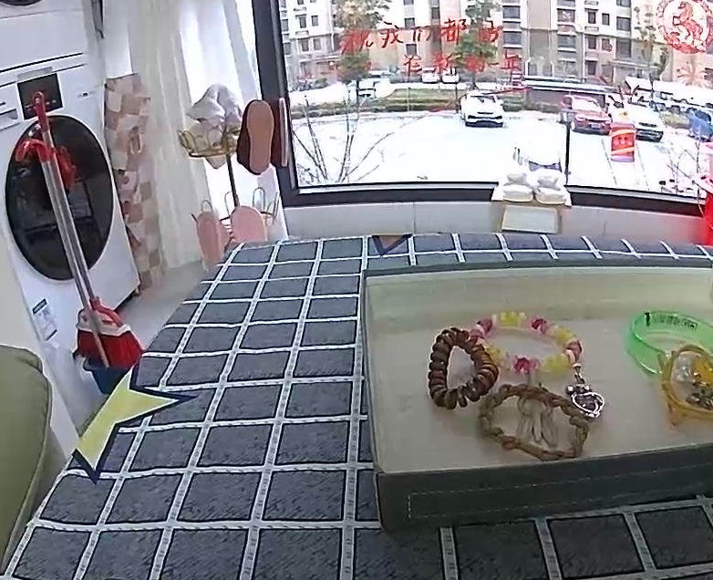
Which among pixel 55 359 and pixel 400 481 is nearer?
pixel 400 481

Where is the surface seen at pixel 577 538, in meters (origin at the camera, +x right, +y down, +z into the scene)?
(0.097, 0.104, 0.213)

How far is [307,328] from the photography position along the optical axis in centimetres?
40.7

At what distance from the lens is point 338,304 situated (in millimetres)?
441

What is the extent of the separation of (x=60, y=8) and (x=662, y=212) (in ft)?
7.274

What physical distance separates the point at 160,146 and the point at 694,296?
1856 mm

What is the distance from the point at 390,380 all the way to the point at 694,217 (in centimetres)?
210.6

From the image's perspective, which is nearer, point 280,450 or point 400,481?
point 400,481

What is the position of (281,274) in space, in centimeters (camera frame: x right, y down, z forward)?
(-6.7, -1.4, 50.4)

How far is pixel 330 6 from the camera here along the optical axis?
6.405 ft

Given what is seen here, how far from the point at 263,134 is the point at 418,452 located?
1.645 meters

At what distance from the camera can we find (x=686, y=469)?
21.5 centimetres

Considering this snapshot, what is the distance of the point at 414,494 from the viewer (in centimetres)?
21.9

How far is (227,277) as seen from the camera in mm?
508

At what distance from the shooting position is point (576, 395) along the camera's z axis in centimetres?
29.3

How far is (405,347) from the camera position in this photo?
14.37 inches

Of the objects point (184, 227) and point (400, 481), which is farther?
point (184, 227)

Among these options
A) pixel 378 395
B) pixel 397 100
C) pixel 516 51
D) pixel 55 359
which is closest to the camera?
pixel 378 395

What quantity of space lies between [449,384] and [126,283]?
175.0 centimetres

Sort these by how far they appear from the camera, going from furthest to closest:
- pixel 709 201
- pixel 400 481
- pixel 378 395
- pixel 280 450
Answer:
pixel 709 201
pixel 378 395
pixel 280 450
pixel 400 481

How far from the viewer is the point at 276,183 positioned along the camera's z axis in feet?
6.912

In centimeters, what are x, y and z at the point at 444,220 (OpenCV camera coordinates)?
(33.4, -27.5, 215.2)

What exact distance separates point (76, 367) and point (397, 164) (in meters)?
1.409
